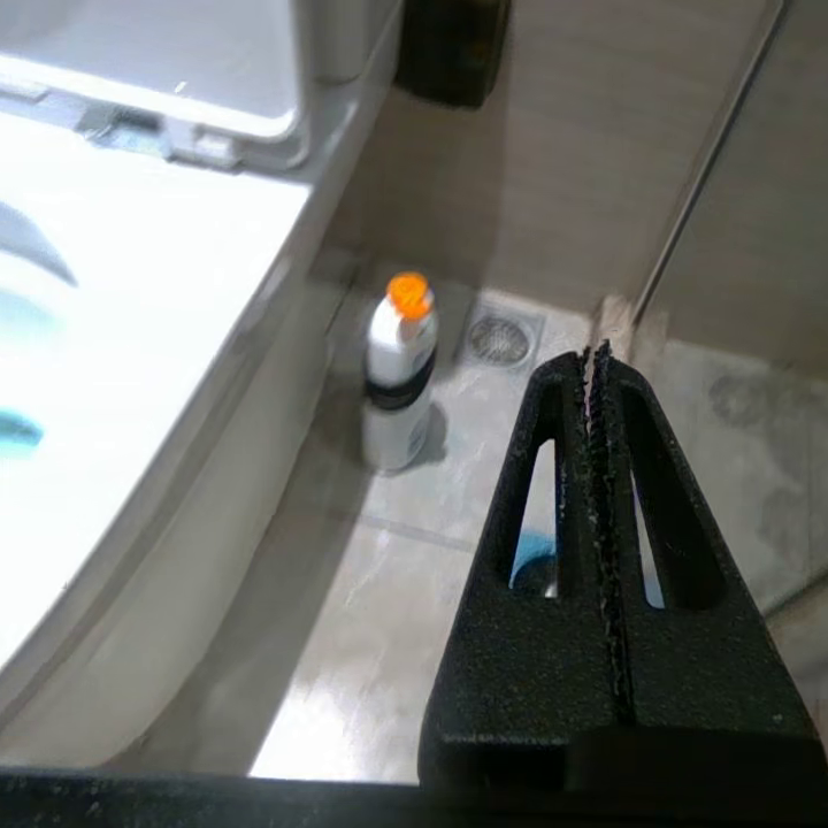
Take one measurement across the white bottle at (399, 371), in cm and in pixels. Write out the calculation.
Real span ≈ 6.3 cm
Opposite edges: (365, 368), (430, 374)
Span in pixels = √((430 − 365)² + (374 − 368)²) = 65 px
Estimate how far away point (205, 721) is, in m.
0.67
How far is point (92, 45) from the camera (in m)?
0.41
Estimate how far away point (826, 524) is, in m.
0.87
